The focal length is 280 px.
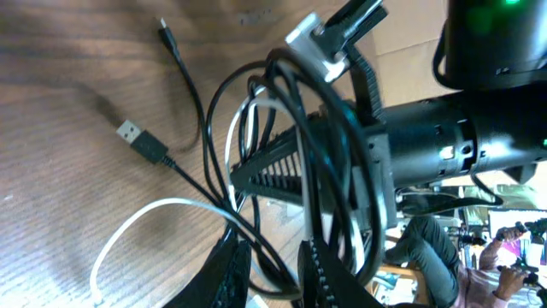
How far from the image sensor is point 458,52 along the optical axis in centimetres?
15.2

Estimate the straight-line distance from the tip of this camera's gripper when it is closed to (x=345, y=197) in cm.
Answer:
6.5

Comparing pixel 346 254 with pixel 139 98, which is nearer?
pixel 346 254

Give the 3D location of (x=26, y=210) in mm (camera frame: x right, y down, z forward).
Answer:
(-153, 35, 168)

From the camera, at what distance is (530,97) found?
156mm

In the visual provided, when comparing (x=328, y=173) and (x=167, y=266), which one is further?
(x=167, y=266)

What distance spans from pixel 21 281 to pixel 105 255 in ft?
0.150

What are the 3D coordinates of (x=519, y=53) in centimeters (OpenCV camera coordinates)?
(12.0, -5.0, 13.6)

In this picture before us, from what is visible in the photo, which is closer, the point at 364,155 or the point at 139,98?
the point at 364,155

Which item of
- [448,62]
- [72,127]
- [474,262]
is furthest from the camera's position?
[474,262]

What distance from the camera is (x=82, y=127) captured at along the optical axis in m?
0.196

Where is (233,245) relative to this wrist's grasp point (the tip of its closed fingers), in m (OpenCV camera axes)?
(-0.012, -0.006, -0.009)

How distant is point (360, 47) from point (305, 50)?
1.928ft

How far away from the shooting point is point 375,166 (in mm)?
147

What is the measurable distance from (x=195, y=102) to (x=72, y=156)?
11.8 centimetres

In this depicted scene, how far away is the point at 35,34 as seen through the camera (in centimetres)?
17.8

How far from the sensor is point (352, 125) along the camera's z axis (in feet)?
0.463

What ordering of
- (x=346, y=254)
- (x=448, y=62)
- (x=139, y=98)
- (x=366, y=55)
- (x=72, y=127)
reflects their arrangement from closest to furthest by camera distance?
(x=346, y=254) → (x=448, y=62) → (x=72, y=127) → (x=139, y=98) → (x=366, y=55)

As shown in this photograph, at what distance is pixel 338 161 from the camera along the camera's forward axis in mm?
149

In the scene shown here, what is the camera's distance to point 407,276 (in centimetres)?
165.7

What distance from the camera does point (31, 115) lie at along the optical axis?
174mm

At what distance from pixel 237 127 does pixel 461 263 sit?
1.954m

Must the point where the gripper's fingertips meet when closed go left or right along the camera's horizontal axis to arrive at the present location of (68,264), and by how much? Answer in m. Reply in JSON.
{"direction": "left", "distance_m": 0.137}

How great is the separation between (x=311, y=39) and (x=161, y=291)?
0.750ft

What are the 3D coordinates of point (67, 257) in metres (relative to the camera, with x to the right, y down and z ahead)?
(-0.139, 0.069, 0.183)

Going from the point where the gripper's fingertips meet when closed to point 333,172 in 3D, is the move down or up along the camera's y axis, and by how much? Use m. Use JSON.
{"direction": "up", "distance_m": 0.024}

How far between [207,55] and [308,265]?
264 mm
